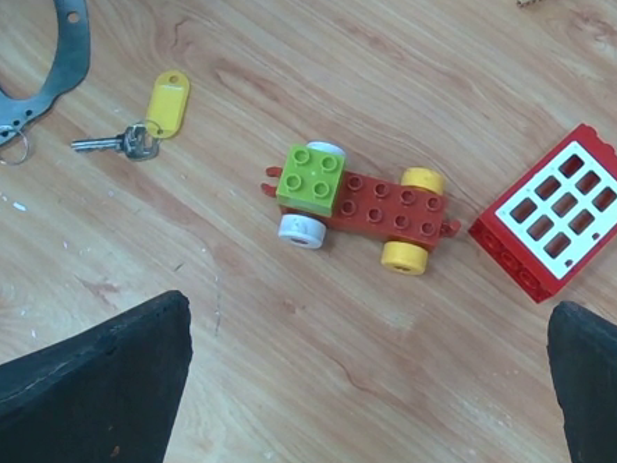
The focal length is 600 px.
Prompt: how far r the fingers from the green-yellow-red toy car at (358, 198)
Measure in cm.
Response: approx 20.8 centimetres

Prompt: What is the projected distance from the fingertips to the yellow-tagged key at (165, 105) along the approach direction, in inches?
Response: 9.1 inches.

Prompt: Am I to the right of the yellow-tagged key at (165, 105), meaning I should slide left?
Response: Yes

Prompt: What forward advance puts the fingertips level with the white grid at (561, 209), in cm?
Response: 16.4 centimetres along the approach axis.

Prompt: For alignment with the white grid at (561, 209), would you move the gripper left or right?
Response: Right, that's it.

